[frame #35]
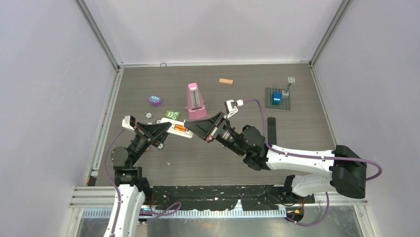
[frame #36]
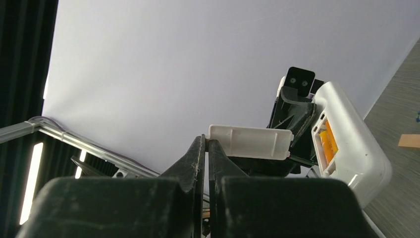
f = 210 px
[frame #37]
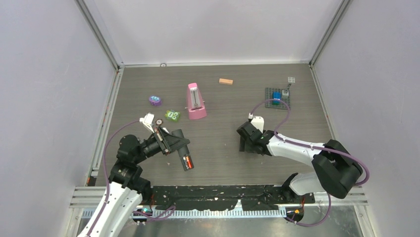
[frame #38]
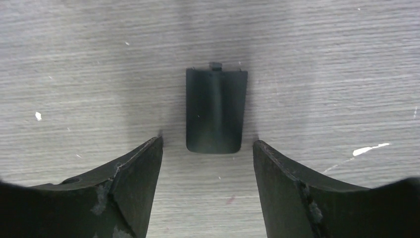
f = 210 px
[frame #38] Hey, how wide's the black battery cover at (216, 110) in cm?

3.8cm

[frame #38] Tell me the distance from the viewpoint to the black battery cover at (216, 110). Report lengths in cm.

13.6cm

